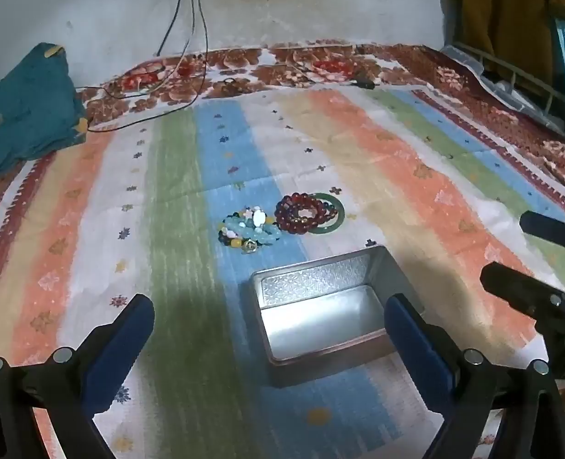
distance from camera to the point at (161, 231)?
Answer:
about 0.374 meters
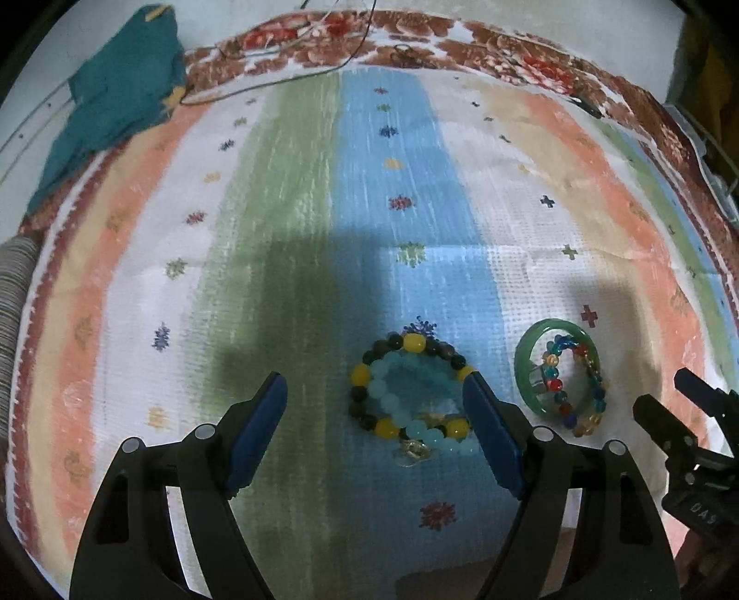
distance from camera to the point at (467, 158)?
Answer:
about 0.253 meters
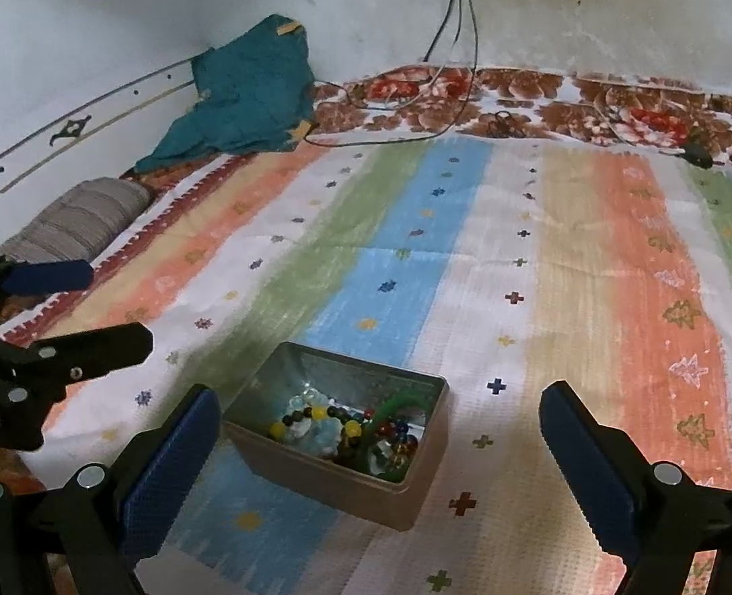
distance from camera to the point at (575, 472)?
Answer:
about 0.085 meters
